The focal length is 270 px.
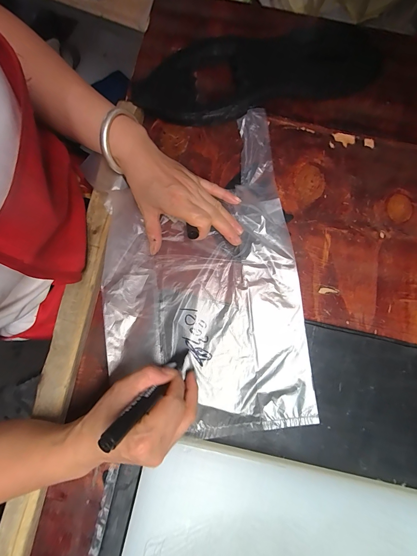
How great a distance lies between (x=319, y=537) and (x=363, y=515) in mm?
52

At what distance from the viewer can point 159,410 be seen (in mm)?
239

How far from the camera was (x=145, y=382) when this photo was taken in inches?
9.91

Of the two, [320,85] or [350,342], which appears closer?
[350,342]

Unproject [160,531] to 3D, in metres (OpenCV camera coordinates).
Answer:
(-0.049, 0.260, 0.277)

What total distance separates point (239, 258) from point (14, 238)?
230 mm

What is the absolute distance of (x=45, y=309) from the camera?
0.36m

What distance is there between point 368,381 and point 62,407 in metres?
0.35

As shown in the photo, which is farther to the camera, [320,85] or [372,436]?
[320,85]

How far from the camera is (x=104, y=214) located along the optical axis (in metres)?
0.33

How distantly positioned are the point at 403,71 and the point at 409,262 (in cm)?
28.2

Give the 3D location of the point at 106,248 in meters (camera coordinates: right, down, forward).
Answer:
(-0.121, -0.035, 0.323)

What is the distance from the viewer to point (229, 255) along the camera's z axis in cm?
34.2

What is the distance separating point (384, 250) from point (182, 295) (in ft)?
0.88

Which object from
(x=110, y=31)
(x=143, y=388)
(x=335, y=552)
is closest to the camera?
(x=143, y=388)

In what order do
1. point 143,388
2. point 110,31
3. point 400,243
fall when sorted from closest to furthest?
point 143,388 < point 400,243 < point 110,31

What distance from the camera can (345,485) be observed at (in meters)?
0.30

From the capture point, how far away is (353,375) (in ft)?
1.06

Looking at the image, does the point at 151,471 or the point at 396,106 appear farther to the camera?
the point at 396,106

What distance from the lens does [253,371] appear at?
0.32 metres

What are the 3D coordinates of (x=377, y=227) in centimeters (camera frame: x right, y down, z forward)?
(22.1, -6.7, 35.5)

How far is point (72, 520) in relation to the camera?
0.30 metres

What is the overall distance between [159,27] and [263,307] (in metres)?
0.42
